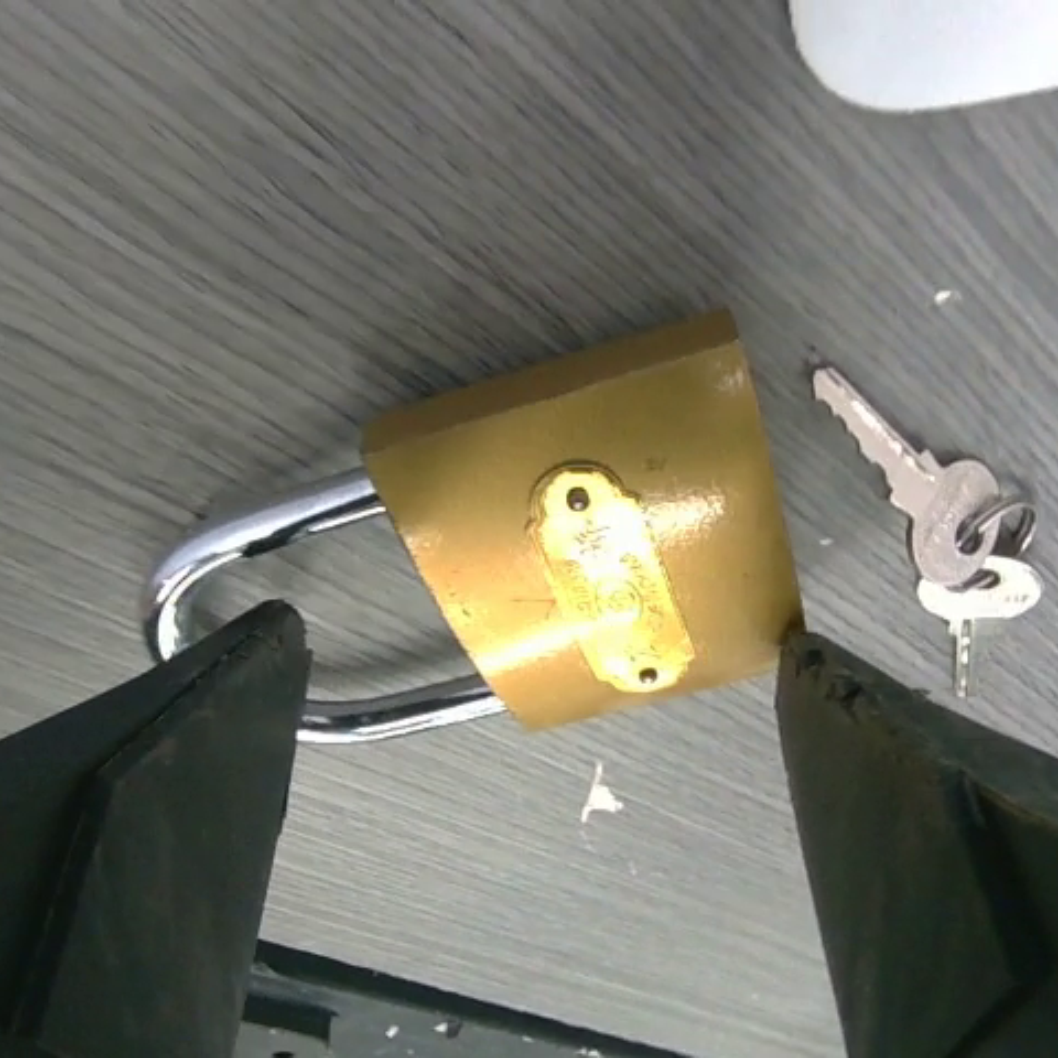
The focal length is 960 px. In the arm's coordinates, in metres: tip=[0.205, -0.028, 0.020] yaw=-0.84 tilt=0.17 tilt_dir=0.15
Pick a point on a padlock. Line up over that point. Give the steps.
Padlock: pixel (571, 483)
Spot straight below the gripper: (541, 648)
Error right in the image ≈ 0.003 m
Error up in the image ≈ 0.036 m
Image right, in the arm's axes = (cos(yaw), sin(yaw)) = (cos(-0.84), sin(-0.84)) = (0.667, -0.745)
Image up, in the arm's axes = (-sin(yaw), cos(yaw)) = (0.745, 0.667)
Move = error right * image right + error up * image up = 0.003 * (0.667, -0.745) + 0.036 * (0.745, 0.667) = (0.029, 0.022) m
Goal = tip + move = (0.205, -0.028) + (0.029, 0.022) = (0.234, -0.006) m
Length of the move = sqrt(0.029^2 + 0.022^2) = 0.036 m
Lined up before moving (within 0.02 m)? 0.036 >= 0.02, so no
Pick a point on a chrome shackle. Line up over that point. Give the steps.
Chrome shackle: pixel (241, 534)
Spot straight below the gripper: (541, 648)
Error right in the image ≈ -0.044 m
Error up in the image ≈ 0.018 m
Image right, in the arm's axes = (cos(yaw), sin(yaw)) = (cos(-0.84), sin(-0.84)) = (0.667, -0.745)
Image up, in the arm's axes = (-sin(yaw), cos(yaw)) = (0.745, 0.667)
Move = error right * image right + error up * image up = -0.044 * (0.667, -0.745) + 0.018 * (0.745, 0.667) = (-0.016, 0.045) m
Goal = tip + move = (0.205, -0.028) + (-0.016, 0.045) = (0.189, 0.017) m
Length of the move = sqrt((-0.016)^2 + 0.045^2) = 0.048 m
Lined up before moving (within 0.02 m)? 0.048 >= 0.02, so no
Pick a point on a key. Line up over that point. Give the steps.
Key: pixel (1006, 596)
Spot straight below the gripper: (541, 648)
Error right in the image ≈ 0.082 m
Error up in the image ≈ -0.006 m (as if seen from straight overhead; perspective puts the point's pixel above the landing spot)
Image right, in the arm's axes = (cos(yaw), sin(yaw)) = (cos(-0.84), sin(-0.84)) = (0.667, -0.745)
Image up, in the arm's axes = (-sin(yaw), cos(yaw)) = (0.745, 0.667)
Move = error right * image right + error up * image up = 0.082 * (0.667, -0.745) + (-0.006) * (0.745, 0.667) = (0.050, -0.065) m
Goal = tip + move = (0.205, -0.028) + (0.050, -0.065) = (0.255, -0.093) m
Length of the move = sqrt(0.050^2 + (-0.065)^2) = 0.082 m
Lined up before moving (within 0.02 m)? 0.082 >= 0.02, so no
